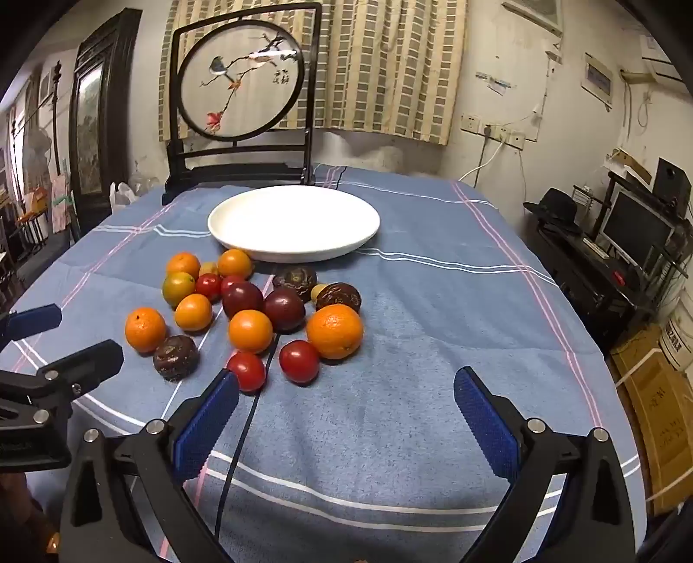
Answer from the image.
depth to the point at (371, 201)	20.5 inches
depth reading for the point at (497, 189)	42.9 inches
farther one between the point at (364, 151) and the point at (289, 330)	The point at (364, 151)
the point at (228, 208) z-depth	15.4 inches
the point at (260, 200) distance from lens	17.4 inches
